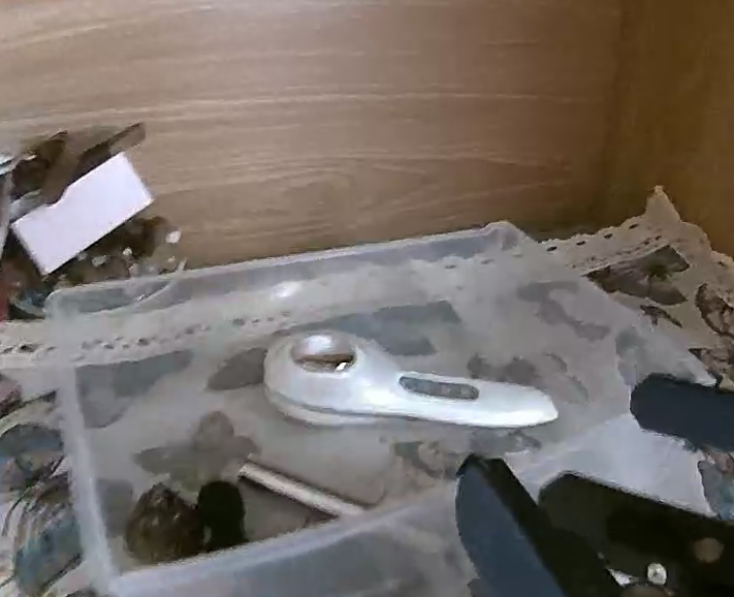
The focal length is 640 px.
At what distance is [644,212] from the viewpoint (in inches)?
20.68

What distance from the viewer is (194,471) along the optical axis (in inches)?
10.55

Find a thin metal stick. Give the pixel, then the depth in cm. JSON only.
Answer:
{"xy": [297, 488], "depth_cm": 25.9}

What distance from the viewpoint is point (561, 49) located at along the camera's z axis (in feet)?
1.59

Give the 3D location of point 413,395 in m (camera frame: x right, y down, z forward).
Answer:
(0.023, 0.046, 0.304)

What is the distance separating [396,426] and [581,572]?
0.766ft

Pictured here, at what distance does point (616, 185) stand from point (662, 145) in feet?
0.22

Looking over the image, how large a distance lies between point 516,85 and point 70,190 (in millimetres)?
351

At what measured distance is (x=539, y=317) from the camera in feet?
1.37

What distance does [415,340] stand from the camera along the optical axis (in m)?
0.38

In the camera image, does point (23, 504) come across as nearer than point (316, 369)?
Yes

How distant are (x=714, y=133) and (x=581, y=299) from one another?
0.830 ft

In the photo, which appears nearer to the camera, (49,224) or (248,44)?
(49,224)

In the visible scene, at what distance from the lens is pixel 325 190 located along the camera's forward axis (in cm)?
45.1

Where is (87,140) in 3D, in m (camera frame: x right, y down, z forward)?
(-0.150, -0.088, 0.315)

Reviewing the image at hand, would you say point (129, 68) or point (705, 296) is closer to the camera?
point (129, 68)

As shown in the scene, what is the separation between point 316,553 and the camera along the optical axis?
170 mm

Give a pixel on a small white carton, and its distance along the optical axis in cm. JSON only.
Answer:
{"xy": [81, 212], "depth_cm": 30.3}

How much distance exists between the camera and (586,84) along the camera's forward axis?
1.688 ft
